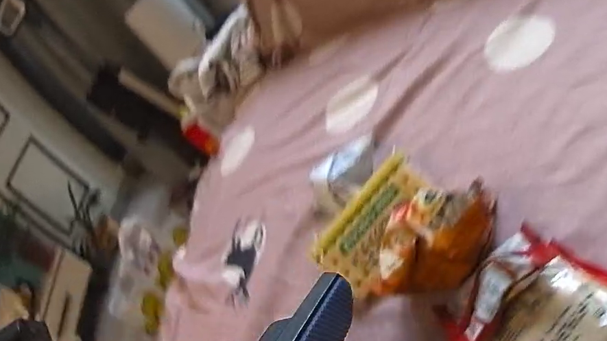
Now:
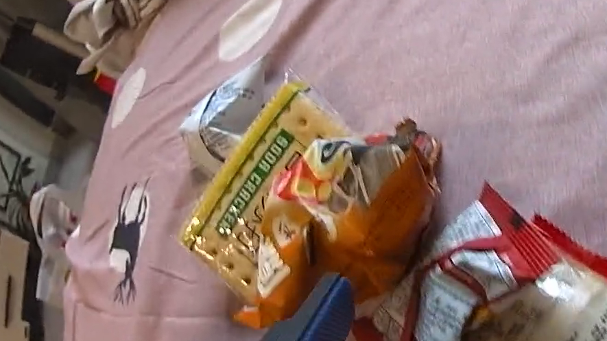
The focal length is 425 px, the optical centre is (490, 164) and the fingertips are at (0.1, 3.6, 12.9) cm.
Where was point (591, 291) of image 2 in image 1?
[581, 282]
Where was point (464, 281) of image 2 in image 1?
[505, 269]
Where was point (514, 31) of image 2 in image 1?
[547, 124]
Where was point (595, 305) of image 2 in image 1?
[582, 290]
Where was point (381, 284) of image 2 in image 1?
[455, 278]
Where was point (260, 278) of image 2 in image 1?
[381, 269]
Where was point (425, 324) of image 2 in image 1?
[481, 295]
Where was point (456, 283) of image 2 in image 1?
[500, 270]
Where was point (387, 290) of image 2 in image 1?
[459, 284]
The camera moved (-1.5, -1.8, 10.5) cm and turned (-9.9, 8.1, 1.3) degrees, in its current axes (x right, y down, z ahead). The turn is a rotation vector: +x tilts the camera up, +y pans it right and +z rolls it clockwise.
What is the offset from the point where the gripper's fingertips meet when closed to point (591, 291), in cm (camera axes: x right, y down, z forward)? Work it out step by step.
In image 1: (581, 282)
Lens distortion: small
Corrected for the turn = (581, 282) rotated by (9.9, -8.1, -1.3) degrees = (519, 203)
Disparity in y = 203 - 291 = -88 px
Pixels from centre = 203 - 164 = 39 px
Depth = (focal length * move down - pixels from centre * move ahead) / disparity = (425 * (-1.8) - 39 * 10.5) / (-88) = (-765 - 409.5) / (-88) = -1174.5 / (-88) = 13.3 cm
Right of the camera ≈ 3.4 cm
Down from the camera ≈ 4.2 cm
Offset = (right, down, depth) - fingertips = (3.4, 4.2, 13.3) - (0.1, 3.6, 12.9) = (3.3, 0.6, 0.4) cm
Would closing now pinch that exact spot? maybe
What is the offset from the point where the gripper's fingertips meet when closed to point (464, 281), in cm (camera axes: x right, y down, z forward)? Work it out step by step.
In image 1: (505, 269)
Lens distortion: small
Corrected for the turn = (505, 269) rotated by (9.9, -8.1, -1.3) degrees = (447, 194)
Disparity in y = 194 - 281 = -87 px
Pixels from centre = 194 - 164 = 30 px
Depth = (focal length * move down - pixels from centre * move ahead) / disparity = (425 * (-1.8) - 30 * 10.5) / (-87) = (-765 - 315) / (-87) = -1080 / (-87) = 12.4 cm
Right of the camera = (x - centre x) * depth / focal length = (464 - 490) * 12.4 / 425 = -0.8 cm
Down from the camera = (y - centre y) * depth / focal length = (281 - 164) * 12.4 / 425 = 3.4 cm
Offset = (right, down, depth) - fingertips = (-0.8, 3.4, 12.4) - (0.1, 3.6, 12.9) = (-0.9, -0.2, -0.5) cm
Would closing now pinch that exact spot? yes
